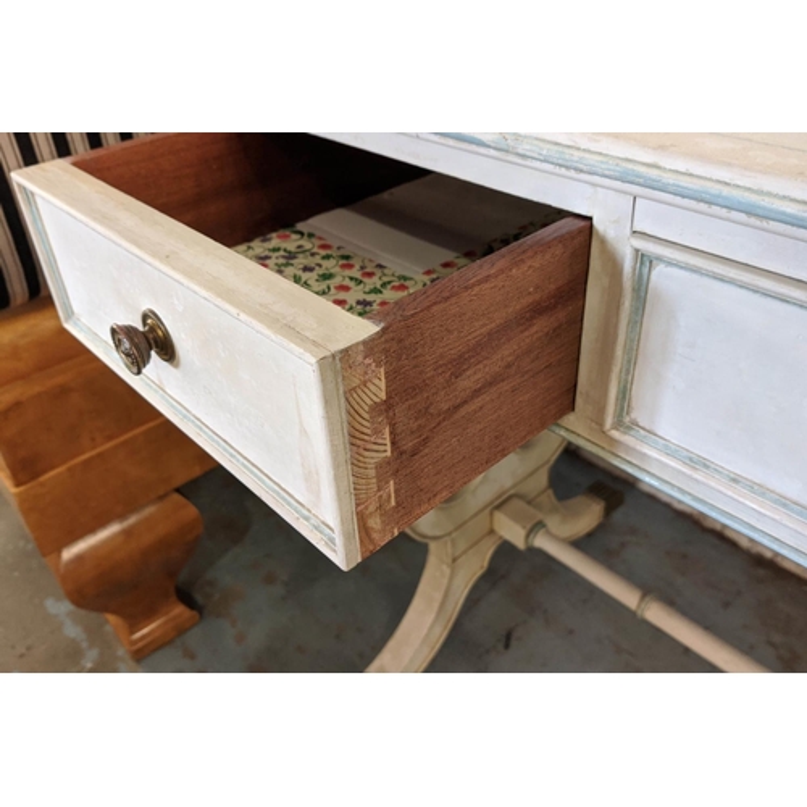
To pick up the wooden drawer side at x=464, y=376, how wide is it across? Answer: ~12.0 cm
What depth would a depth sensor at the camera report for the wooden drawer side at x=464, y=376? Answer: ~75.0 cm
